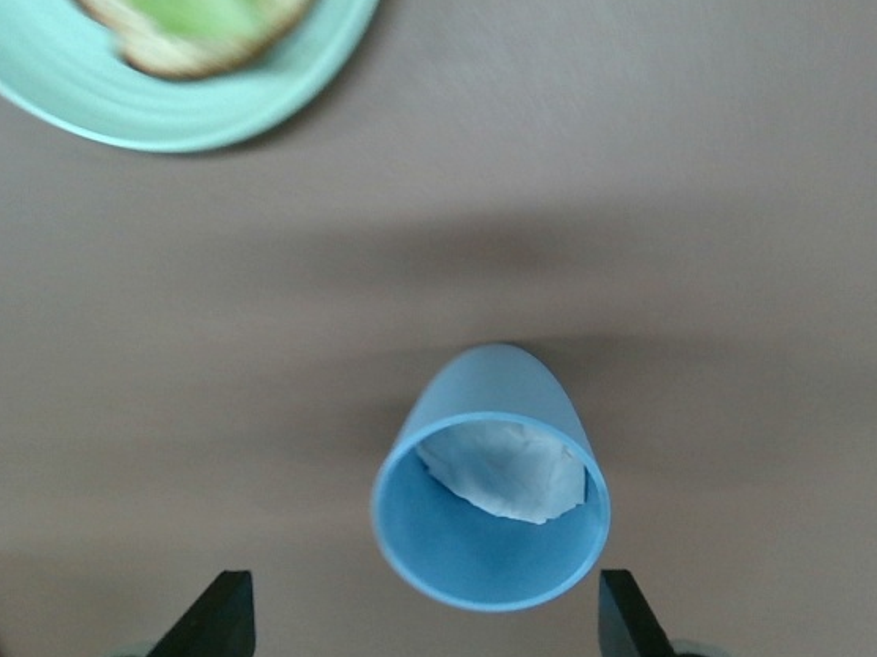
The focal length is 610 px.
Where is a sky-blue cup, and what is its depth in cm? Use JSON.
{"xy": [472, 560], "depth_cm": 23.7}
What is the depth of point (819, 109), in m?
0.25
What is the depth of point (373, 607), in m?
0.36
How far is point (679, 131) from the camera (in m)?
0.26
